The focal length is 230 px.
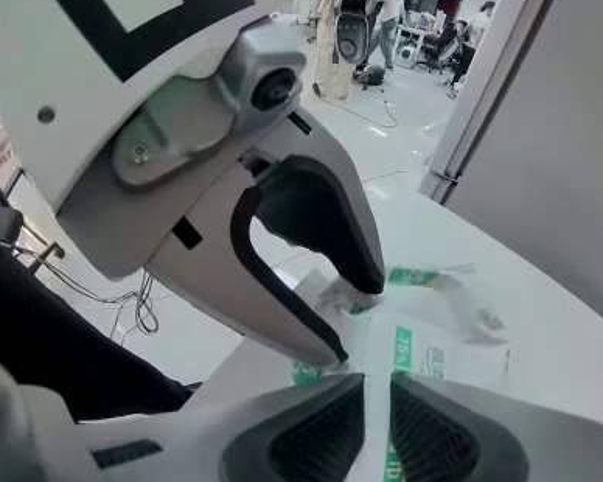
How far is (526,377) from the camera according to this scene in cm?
11.1

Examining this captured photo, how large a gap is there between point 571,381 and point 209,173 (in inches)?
12.12

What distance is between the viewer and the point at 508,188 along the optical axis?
28.7 cm

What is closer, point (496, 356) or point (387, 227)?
point (496, 356)

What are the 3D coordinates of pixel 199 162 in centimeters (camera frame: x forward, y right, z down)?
(9.9, -4.3, -3.2)

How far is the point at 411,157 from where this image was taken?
67.12 inches

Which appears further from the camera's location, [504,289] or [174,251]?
[504,289]

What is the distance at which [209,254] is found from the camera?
0.10 metres

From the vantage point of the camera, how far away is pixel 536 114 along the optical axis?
19.8 cm

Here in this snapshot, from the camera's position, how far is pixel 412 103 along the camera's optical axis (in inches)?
93.12

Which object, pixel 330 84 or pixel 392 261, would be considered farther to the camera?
pixel 330 84

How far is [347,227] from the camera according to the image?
0.14 meters

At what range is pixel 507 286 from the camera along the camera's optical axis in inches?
6.38

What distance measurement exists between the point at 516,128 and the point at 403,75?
12.640 feet

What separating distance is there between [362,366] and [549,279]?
0.24 meters

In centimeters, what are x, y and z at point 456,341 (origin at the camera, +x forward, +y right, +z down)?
(10.9, 8.8, 6.0)

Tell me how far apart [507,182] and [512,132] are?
0.281ft

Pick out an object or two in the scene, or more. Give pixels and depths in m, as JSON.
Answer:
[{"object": "pack", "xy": [411, 333], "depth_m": 0.111}]
